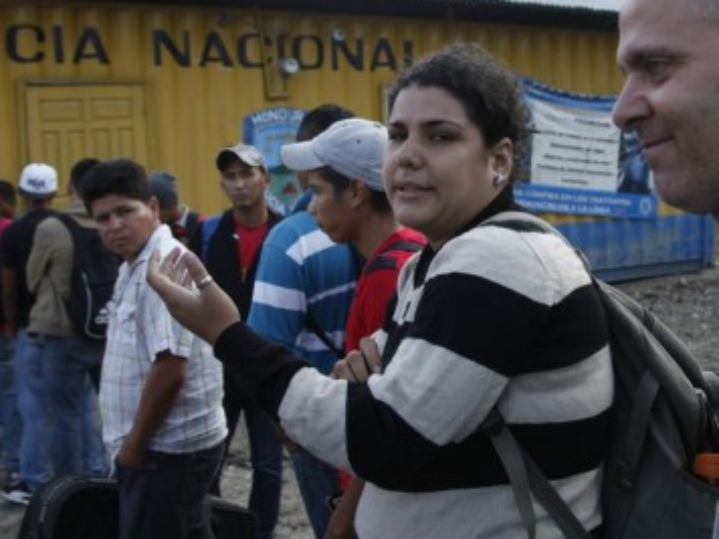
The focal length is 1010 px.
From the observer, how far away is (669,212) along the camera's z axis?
12.0 metres

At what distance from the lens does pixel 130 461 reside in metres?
3.20

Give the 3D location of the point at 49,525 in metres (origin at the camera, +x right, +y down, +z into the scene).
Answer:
(-1.01, 0.84, 3.32)

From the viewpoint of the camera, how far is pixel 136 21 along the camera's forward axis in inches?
348

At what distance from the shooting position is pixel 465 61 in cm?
205

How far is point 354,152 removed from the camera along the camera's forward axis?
2.88 m

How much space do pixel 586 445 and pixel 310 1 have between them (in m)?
8.16

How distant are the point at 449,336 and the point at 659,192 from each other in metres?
0.51

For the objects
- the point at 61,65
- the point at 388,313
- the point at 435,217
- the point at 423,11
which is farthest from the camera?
the point at 423,11

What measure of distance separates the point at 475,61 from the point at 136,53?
23.9 ft

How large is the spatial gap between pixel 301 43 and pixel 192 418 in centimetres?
684

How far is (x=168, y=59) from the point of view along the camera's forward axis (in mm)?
8991

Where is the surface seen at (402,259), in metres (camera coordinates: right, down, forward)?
(0.12, -0.03, 2.72)

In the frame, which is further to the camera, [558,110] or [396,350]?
[558,110]

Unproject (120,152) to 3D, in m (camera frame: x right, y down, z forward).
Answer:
(-2.06, -1.01, 8.78)

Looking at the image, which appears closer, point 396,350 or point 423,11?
point 396,350

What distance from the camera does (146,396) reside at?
10.4 feet

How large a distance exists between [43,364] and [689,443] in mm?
4369

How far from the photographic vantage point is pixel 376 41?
9984 millimetres

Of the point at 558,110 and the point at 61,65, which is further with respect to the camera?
the point at 558,110

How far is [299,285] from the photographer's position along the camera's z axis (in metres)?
3.47

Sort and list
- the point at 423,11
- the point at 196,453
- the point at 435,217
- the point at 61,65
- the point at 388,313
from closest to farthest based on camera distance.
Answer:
the point at 435,217, the point at 388,313, the point at 196,453, the point at 61,65, the point at 423,11

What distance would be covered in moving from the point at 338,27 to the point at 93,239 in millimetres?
5006
